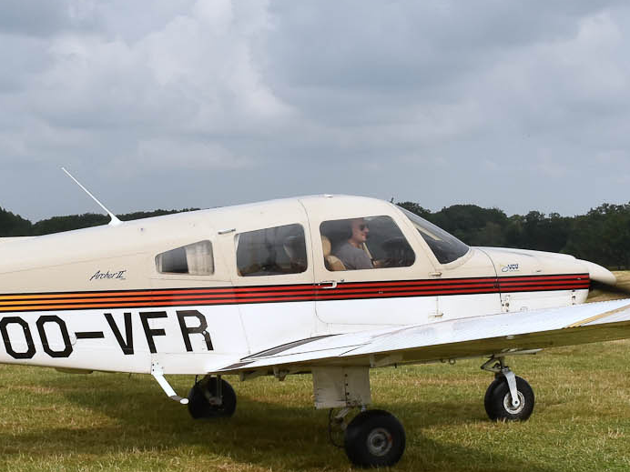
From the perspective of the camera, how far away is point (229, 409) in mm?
11041

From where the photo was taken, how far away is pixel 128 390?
13.3 meters

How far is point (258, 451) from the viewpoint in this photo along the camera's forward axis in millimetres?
9135

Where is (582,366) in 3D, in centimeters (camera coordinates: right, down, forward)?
(423, 210, 1509)

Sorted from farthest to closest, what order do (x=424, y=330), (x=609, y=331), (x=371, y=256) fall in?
1. (x=371, y=256)
2. (x=424, y=330)
3. (x=609, y=331)

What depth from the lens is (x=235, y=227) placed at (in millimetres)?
9009

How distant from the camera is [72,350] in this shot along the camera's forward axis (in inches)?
329

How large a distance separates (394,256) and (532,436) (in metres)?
2.30

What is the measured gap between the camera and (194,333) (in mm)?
8734

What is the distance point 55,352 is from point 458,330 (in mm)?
3590

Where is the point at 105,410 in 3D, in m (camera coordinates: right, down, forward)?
(-2.68, 2.23, 11.66)

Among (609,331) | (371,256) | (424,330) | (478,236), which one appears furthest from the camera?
(478,236)

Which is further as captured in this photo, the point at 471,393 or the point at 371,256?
the point at 471,393

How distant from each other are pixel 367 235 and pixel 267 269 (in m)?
1.10

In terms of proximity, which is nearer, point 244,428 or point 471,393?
point 244,428

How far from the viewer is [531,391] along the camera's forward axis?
10.6 metres

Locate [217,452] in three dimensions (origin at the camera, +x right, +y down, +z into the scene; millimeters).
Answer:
(-969, 2141, 9091)

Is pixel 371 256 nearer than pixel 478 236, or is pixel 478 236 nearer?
pixel 371 256

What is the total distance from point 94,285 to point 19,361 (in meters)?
0.96

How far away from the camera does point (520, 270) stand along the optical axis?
398 inches

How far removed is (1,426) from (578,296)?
6.69m

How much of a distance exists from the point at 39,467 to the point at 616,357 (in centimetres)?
1079

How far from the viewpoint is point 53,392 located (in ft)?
43.1
